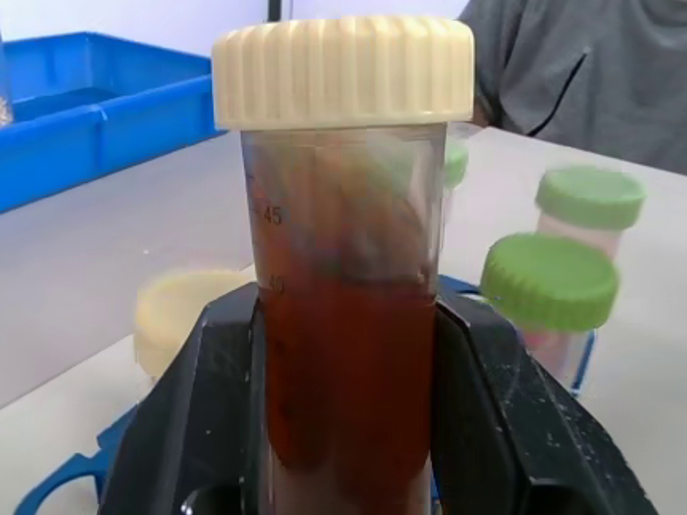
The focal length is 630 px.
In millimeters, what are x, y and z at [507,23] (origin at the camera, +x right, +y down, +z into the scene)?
(225, -326, 903)

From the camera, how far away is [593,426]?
0.066 metres

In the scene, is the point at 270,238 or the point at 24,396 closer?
the point at 270,238

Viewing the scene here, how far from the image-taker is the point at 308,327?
3.13 inches

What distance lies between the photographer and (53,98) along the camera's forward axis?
622mm

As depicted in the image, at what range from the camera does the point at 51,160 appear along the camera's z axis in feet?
1.382

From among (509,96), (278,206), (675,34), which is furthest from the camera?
(509,96)

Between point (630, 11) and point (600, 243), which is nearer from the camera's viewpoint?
point (600, 243)

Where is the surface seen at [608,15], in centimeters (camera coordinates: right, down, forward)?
(32.3, -29.9, 81.0)

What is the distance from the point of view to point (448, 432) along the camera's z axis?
80mm

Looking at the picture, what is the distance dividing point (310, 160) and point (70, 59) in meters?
0.659

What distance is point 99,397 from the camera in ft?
0.845

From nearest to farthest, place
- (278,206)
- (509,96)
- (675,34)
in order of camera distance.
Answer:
(278,206)
(675,34)
(509,96)

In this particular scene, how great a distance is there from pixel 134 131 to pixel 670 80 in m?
0.646

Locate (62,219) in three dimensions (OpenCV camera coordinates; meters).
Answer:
(-0.190, -0.026, 0.409)

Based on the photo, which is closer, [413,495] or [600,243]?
[413,495]

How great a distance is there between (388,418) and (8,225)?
0.386m

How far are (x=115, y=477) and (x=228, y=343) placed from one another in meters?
0.021

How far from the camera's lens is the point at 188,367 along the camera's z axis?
69mm

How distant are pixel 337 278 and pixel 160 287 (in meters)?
0.072

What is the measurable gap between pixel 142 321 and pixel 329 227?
0.068 metres

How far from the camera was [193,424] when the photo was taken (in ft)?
0.197

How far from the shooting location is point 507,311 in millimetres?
166
